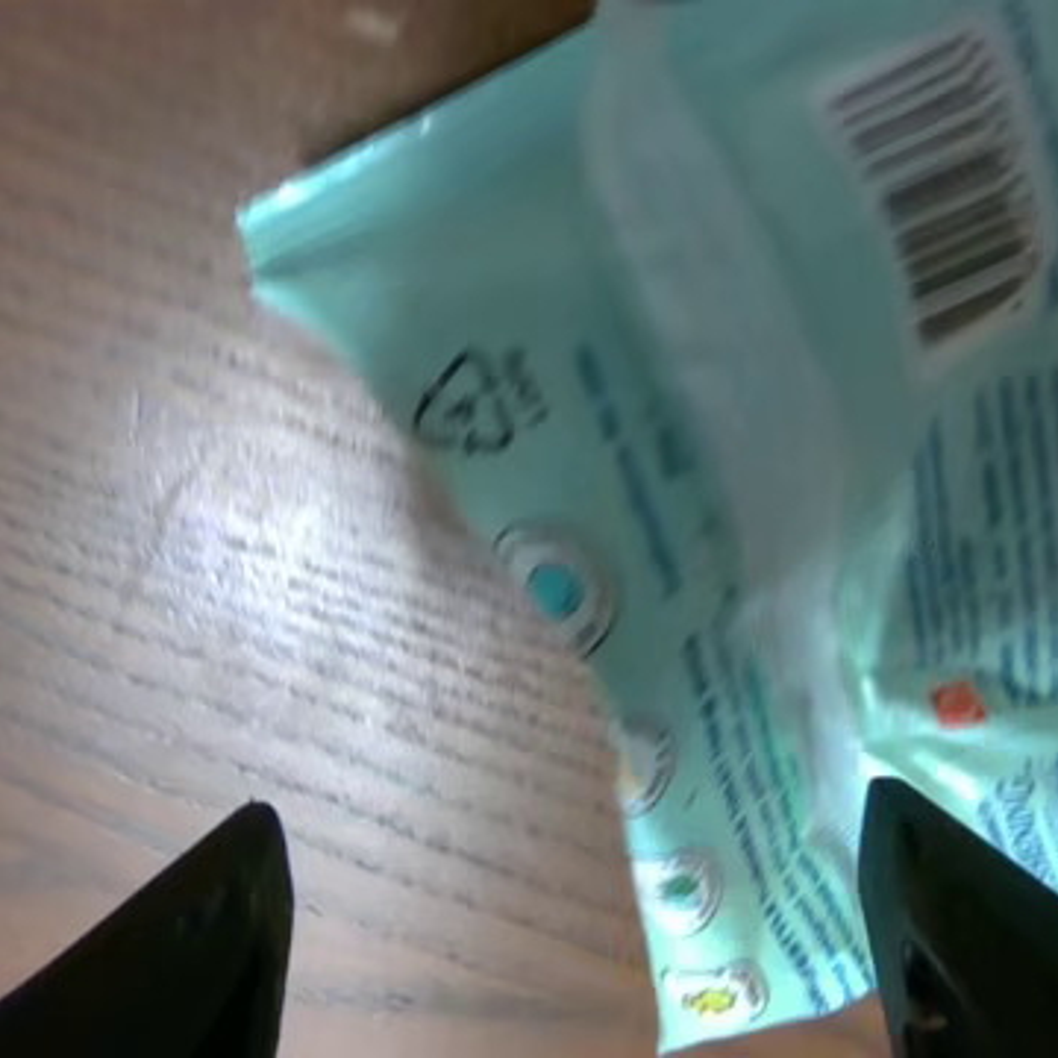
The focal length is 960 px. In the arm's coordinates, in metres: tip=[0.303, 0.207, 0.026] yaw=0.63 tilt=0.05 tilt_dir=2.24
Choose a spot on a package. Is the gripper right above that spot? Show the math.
Package: pixel (721, 277)
Where the gripper would land: (554, 678)
Offset right in the picture ≈ 0.016 m
Offset up in the picture ≈ 0.056 m
Picture right, in the arm's axes = (cos(yaw), sin(yaw)) = (cos(0.63), sin(0.63)) = (0.808, 0.589)
Picture up, in the arm's axes = (-sin(yaw), cos(yaw)) = (-0.589, 0.808)
Move = offset right * picture right + offset up * picture up = 0.016 * (0.808, 0.589) + 0.056 * (-0.589, 0.808) = (-0.020, 0.055) m
New position = tip + move = (0.303, 0.207) + (-0.020, 0.055) = (0.283, 0.262) m
Length of the move = sqrt((-0.020)^2 + 0.055^2) = 0.059 m
Lined up (within 0.02 m)? 0.059 >= 0.02, so no
